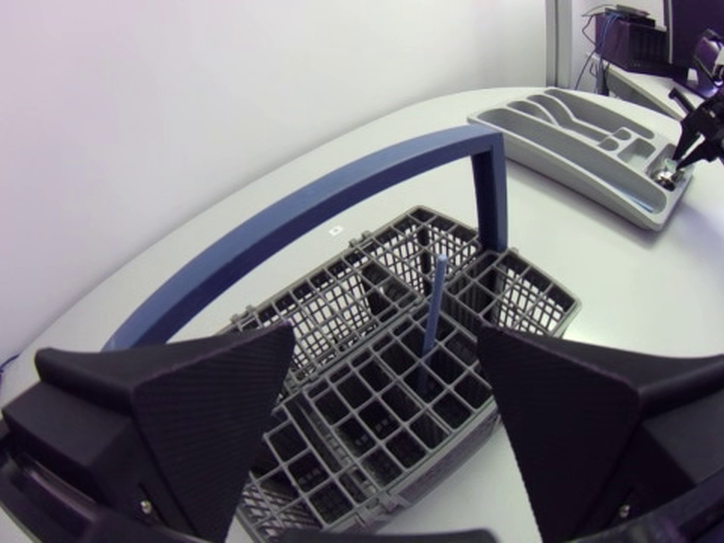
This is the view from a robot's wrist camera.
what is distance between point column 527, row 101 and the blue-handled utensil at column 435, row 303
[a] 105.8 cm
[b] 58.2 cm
b
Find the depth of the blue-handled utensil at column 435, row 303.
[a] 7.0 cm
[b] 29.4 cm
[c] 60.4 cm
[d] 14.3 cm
d
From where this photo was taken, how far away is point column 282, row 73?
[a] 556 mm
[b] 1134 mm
a
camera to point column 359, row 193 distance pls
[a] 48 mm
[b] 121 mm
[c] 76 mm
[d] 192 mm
b
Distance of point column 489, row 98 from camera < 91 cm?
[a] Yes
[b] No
a
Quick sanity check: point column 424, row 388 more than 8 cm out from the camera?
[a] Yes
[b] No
a
